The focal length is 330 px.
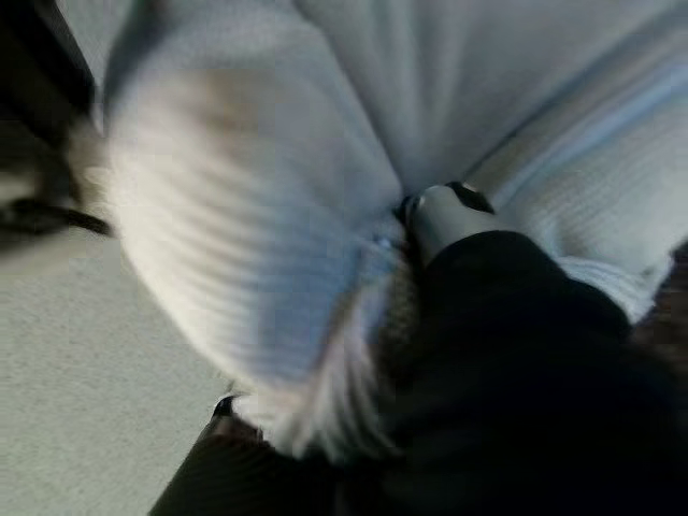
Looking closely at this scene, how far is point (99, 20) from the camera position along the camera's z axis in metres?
0.293

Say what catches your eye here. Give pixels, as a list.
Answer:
- bunched cushion cloth (238,194)

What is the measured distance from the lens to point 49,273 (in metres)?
0.300
